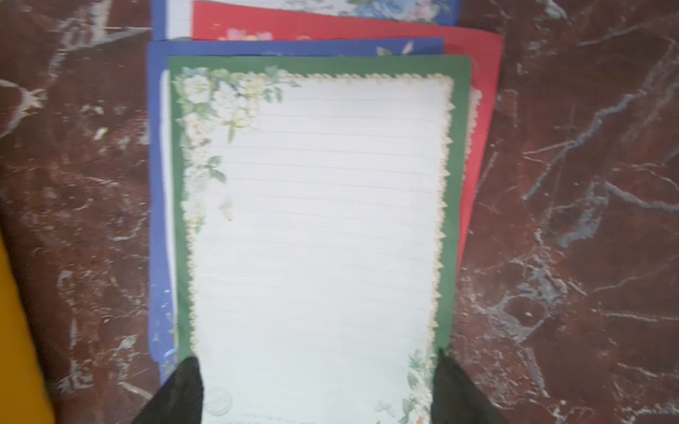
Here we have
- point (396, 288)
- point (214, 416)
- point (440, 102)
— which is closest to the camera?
point (440, 102)

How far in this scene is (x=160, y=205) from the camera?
22.6 cm

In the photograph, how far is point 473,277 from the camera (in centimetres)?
22.2

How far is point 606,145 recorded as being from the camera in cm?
19.6

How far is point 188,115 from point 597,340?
0.856 feet

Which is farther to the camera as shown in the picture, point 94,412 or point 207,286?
point 94,412

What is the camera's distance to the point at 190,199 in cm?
22.4

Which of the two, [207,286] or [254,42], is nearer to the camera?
[254,42]

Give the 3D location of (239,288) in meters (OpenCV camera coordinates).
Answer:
(-0.065, 0.044, 0.237)

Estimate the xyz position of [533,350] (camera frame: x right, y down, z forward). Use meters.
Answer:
(0.110, 0.072, 0.228)

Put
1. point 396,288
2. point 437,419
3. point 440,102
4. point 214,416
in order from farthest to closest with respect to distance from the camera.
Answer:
point 214,416
point 396,288
point 440,102
point 437,419

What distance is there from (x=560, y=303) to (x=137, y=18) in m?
0.290

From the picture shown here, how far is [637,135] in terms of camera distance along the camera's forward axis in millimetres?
193

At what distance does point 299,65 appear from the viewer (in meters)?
0.199

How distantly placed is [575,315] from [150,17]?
0.292 metres

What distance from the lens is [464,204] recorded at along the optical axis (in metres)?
0.204

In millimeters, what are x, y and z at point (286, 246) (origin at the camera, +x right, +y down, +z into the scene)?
(-33, 19, 227)

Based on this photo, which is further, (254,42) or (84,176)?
(84,176)

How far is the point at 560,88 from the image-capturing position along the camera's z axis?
7.52 inches

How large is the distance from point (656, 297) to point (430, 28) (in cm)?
17.9

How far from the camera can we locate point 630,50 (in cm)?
18.3

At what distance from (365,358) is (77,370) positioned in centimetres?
21.4

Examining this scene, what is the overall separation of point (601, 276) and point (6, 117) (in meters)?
0.378
